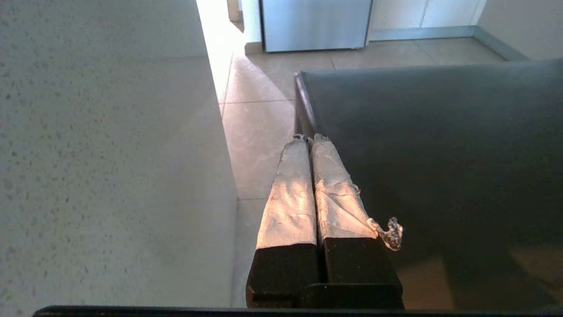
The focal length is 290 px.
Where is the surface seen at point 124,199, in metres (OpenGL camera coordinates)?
(-0.161, -0.040, -0.286)

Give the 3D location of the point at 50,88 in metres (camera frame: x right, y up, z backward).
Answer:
(-0.165, 0.051, -0.199)

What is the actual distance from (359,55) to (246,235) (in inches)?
51.65

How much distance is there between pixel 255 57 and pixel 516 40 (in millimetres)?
1408

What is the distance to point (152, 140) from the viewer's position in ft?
1.202

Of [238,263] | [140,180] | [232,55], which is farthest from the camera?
[232,55]

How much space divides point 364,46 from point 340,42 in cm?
16.4

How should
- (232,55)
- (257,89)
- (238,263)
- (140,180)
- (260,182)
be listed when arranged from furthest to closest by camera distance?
(232,55), (257,89), (260,182), (238,263), (140,180)

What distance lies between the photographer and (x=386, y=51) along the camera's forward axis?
172.4 cm

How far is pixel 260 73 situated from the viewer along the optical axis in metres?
1.597

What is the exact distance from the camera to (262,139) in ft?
3.935

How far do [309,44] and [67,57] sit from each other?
169.4 cm

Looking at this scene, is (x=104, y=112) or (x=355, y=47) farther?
(x=355, y=47)

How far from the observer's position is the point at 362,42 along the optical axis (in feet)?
5.747

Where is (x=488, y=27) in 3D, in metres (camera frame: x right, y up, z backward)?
(1.189, 0.772, -1.650)

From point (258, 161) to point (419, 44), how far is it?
136.1 centimetres

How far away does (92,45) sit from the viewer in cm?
25.3

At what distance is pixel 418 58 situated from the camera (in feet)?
5.434

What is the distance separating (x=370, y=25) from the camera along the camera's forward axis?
5.693ft

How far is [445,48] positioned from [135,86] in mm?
1914

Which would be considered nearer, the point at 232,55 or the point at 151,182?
the point at 151,182

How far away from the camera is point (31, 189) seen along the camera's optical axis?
17.4cm
